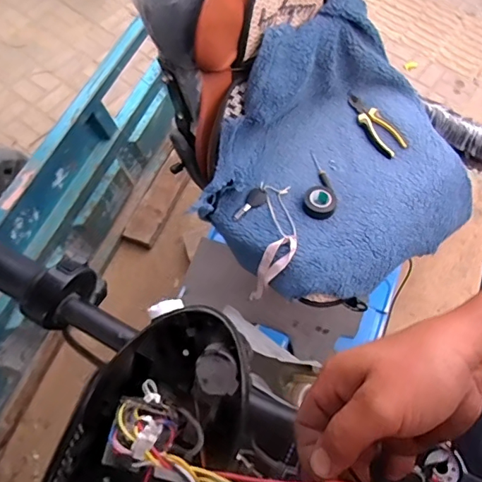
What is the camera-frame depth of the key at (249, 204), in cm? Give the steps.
Opposite edges: (232, 217), (267, 196)
Physical size parallel to the image plane: about 7.1 cm
Size in the image = sqrt((267 - 232)^2 + (217 - 196)^2) = 41 px
Focal length: about 460 px
Depth = focal length * physical size / size in the image = 460 * 7.1 / 41 = 79.7 cm
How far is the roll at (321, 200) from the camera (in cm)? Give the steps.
Opposite edges: (319, 185), (319, 219)
Physical size parallel to the image plane: about 6.1 cm
Size in the image = 219 - 185 = 34 px
Depth = focal length * physical size / size in the image = 460 * 6.1 / 34 = 82.5 cm
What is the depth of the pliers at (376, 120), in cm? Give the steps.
Opposite edges: (351, 94), (403, 149)
Physical size parallel to the image plane: about 15.2 cm
Size in the image = sqrt((403 - 351)^2 + (149 - 94)^2) = 76 px
Depth = focal length * physical size / size in the image = 460 * 15.2 / 76 = 92.0 cm
